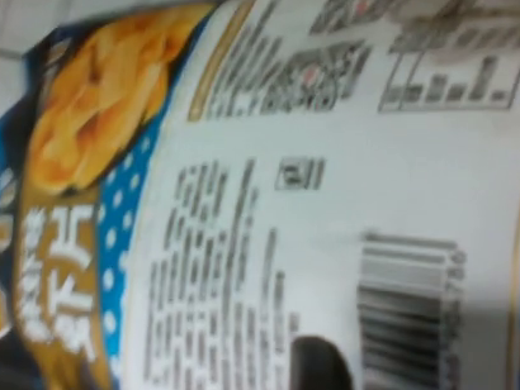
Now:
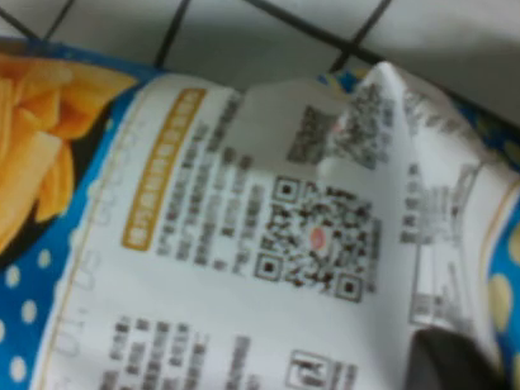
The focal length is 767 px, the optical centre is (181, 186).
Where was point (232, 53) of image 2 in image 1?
hidden
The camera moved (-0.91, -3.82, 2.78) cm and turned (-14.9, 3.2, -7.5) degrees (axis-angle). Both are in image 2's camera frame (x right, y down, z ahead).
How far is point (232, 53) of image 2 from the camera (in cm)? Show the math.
Match in image 1: hidden, so can't triangulate
Depth ≈ 19.5 cm
